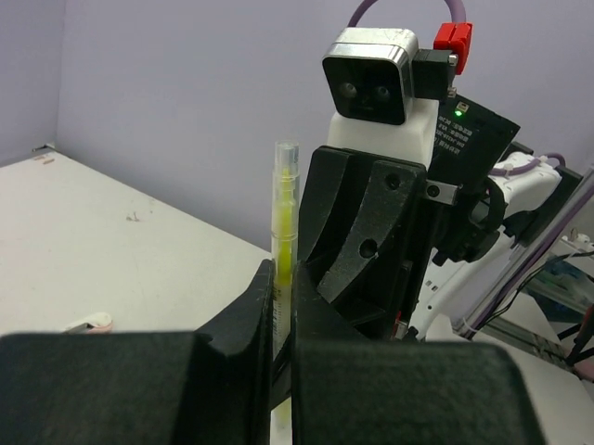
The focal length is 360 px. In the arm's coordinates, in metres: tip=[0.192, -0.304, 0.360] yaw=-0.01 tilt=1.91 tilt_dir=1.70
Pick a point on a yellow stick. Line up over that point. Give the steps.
Yellow stick: pixel (285, 213)
Where the gripper would land: (282, 284)
Offset right in the image: about -0.011 m
Offset up in the image: about 0.000 m
Image right, in the arm's axes = (cos(yaw), sin(yaw)) = (cos(-0.01), sin(-0.01)) = (1.000, -0.010)
Image up, in the arm's axes = (-sin(yaw), cos(yaw)) = (0.010, 1.000)
Move = offset right * image right + offset up * image up = -0.011 * (1.000, -0.010) + 0.000 * (0.010, 1.000) = (-0.011, 0.000) m
Target = tip + move = (0.192, -0.304) + (-0.011, 0.000) = (0.181, -0.304) m
Length of the move = sqrt((-0.011)^2 + 0.000^2) = 0.011 m
Already lined up (within 0.02 m)? 0.011 < 0.02, so yes
